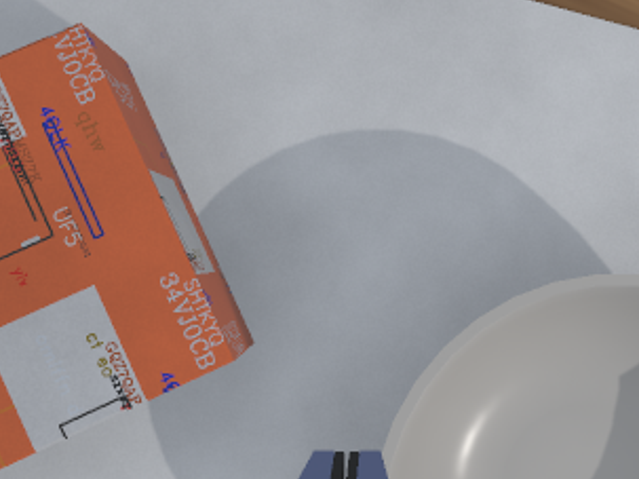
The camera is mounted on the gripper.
**Please tell me whether point [106, 205] or point [283, 169] is farther from the camera. Return JSON.**
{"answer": "point [283, 169]"}

**What's the distance to point [483, 28] from the camera position? Use cm. Return JSON.**
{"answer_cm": 27.8}

**What's the length of the vector from point [483, 28] to point [283, 169]? Use cm. Return JSON.**
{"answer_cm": 7.4}

**What's the distance between point [614, 467] and point [106, 205]? Use cm. Return JSON.**
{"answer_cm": 16.2}

**Please tell me the depth of point [614, 467] as seen from the camera. Use cm. Return JSON.**
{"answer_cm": 27.1}

